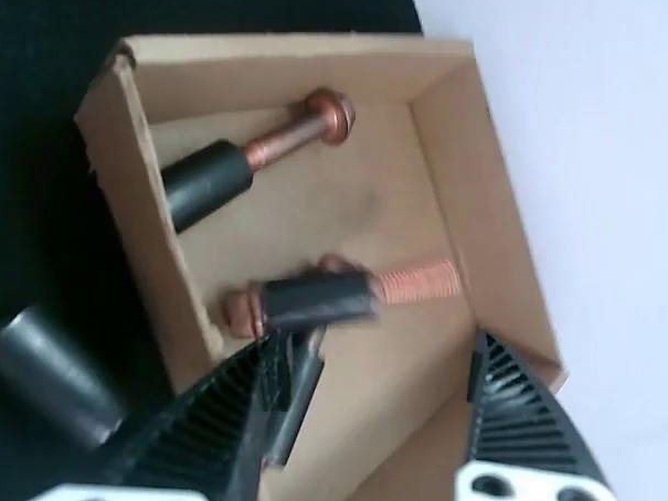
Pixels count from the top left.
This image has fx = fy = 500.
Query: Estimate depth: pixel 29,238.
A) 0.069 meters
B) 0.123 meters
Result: B) 0.123 meters
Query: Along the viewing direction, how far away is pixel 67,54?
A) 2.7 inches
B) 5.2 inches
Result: B) 5.2 inches
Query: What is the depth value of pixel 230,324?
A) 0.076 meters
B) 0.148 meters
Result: B) 0.148 meters
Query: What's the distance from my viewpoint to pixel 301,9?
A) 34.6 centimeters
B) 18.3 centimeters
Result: B) 18.3 centimeters
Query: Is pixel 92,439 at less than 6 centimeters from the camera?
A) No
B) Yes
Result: A) No
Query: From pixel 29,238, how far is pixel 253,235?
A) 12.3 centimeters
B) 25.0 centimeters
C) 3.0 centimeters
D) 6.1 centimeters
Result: D) 6.1 centimeters
